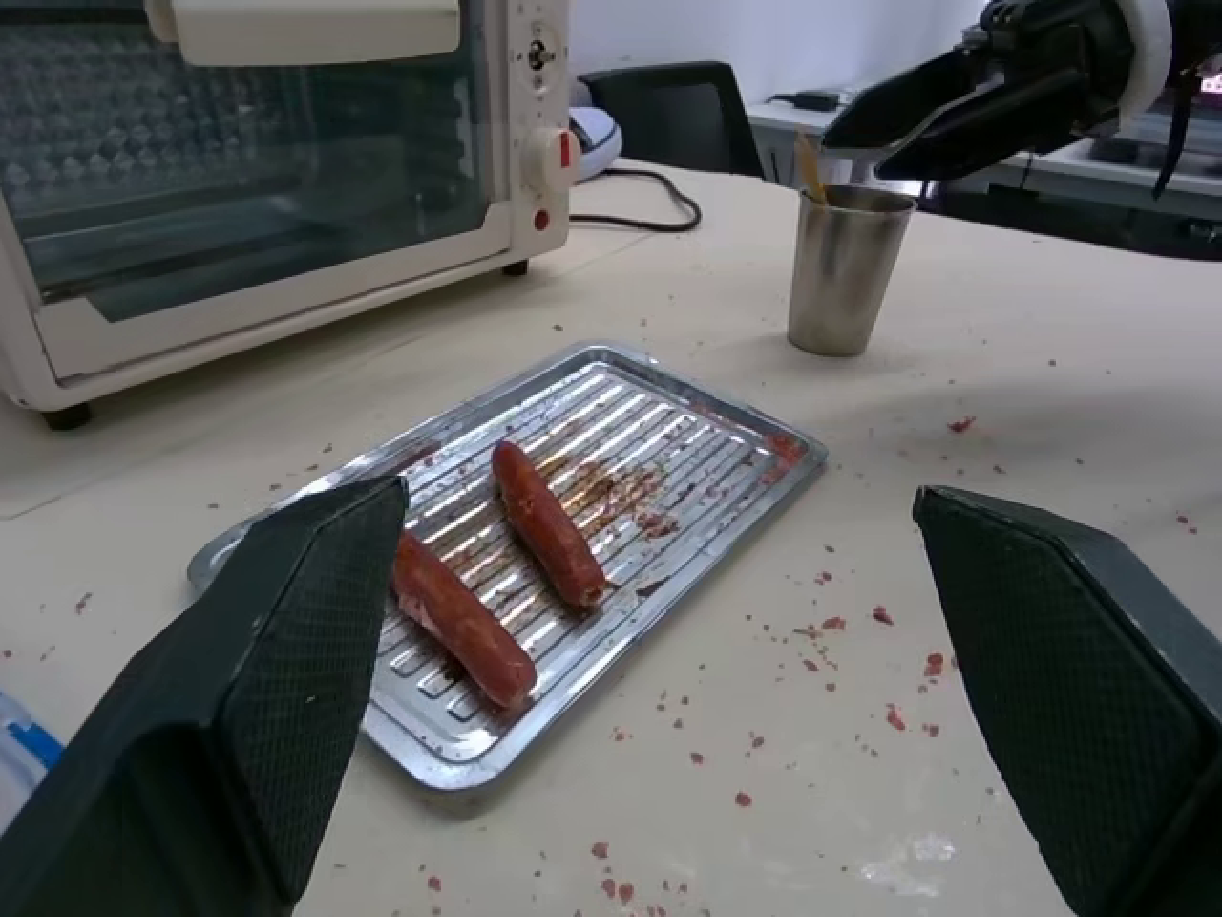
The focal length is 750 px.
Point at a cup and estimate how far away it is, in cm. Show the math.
Position in the image: (844, 268)
Endpoints: (841, 355), (860, 188)
Size in pixels = √((860 − 841)² + (355 − 188)²) = 168 px
True size ≈ 9.9 cm
Depth = focal length × true size / size in pixels = 750 × 9.9 / 168 = 44.2 cm
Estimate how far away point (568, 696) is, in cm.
22.0
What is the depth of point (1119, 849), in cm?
6.4
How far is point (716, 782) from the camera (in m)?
0.21
